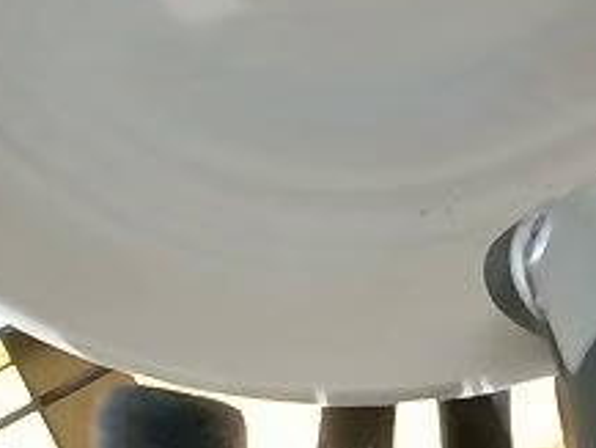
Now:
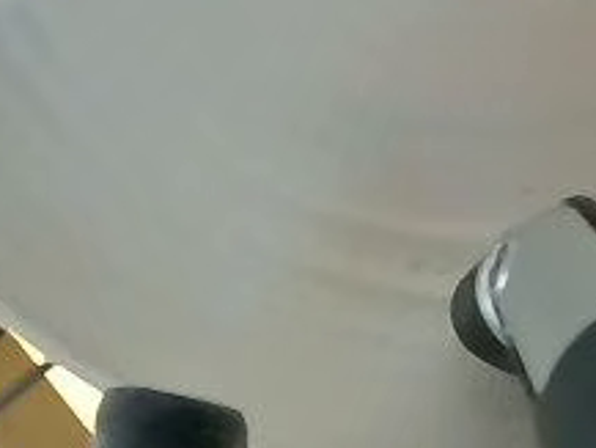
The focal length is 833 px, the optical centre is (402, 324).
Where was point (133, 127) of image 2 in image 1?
[378, 56]
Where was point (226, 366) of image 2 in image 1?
[435, 277]
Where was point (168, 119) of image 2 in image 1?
[410, 55]
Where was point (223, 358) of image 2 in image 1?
[433, 270]
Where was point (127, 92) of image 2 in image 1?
[379, 24]
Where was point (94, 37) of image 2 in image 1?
out of view
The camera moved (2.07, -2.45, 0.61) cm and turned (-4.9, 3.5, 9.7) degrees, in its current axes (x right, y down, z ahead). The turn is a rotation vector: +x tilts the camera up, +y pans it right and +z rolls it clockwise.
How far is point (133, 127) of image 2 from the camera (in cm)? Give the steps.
In image 1: (378, 56)
Lens distortion: small
Corrected for the turn = (378, 56) rotated by (4.9, -3.5, -9.7) degrees = (273, -14)
Disparity in y = -14 − 127 = -141 px
Pixels from centre = -14 − 324 = -338 px
Depth = (focal length × move down − pixels from centre × move ahead) ÷ disparity = (833 × (-2.45) − (-338) × 0.61) ÷ (-141) = (-2040.85 − (-206.18)) ÷ (-141) = -1834.67 ÷ (-141) = 13.0 cm
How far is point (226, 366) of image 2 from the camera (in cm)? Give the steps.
In image 1: (435, 277)
Lens distortion: small
Corrected for the turn = (435, 277) rotated by (4.9, -3.5, -9.7) degrees = (370, 205)
Disparity in y = 205 − 366 = -161 px
Pixels from centre = 205 − 324 = -119 px
Depth = (focal length × move down − pixels from centre × move ahead) ÷ disparity = (833 × (-2.45) − (-119) × 0.61) ÷ (-161) = (-2040.85 − (-72.59)) ÷ (-161) = -1968.26 ÷ (-161) = 12.2 cm
